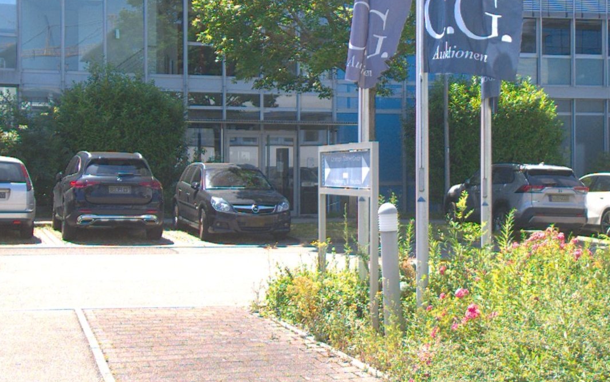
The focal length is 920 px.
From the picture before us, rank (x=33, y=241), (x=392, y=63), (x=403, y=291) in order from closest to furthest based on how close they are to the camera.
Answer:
(x=403, y=291) → (x=392, y=63) → (x=33, y=241)

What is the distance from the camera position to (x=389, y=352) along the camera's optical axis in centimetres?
701

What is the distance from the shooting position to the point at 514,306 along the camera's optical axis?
5792 millimetres

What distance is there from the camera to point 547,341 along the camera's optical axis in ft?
15.7

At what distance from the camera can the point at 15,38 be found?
26.4 m

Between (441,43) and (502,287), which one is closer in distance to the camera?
(502,287)

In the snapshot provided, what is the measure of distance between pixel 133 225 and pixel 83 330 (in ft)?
29.7

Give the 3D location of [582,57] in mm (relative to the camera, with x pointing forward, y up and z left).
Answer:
(31452, 4375, -9521)

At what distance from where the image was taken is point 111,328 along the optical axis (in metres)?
8.71

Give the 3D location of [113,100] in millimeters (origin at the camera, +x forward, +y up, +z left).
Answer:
(23373, 2182, 4835)

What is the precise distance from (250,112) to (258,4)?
43.9ft

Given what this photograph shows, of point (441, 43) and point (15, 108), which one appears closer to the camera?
point (441, 43)

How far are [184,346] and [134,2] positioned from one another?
22.8 meters

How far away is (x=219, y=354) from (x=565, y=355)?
334cm

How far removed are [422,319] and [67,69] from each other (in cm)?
2170

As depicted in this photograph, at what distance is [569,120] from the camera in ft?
104

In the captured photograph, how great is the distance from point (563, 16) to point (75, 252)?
68.9 ft

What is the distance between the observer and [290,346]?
7884mm

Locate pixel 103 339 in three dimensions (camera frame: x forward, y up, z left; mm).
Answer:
(8183, -1233, 1760)

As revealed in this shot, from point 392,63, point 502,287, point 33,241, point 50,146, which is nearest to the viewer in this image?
point 502,287

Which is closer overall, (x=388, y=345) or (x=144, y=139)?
(x=388, y=345)

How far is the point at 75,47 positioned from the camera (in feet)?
100

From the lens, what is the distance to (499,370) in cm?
519
